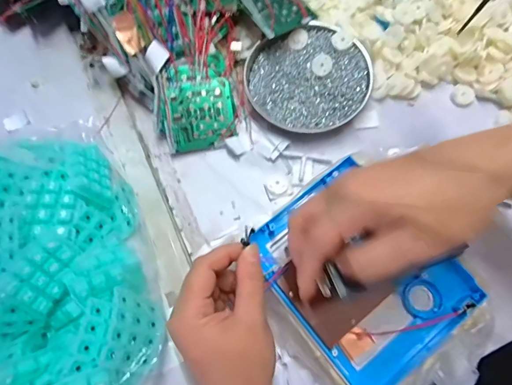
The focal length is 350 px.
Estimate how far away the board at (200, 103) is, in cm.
37.6
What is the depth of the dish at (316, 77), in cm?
38.8
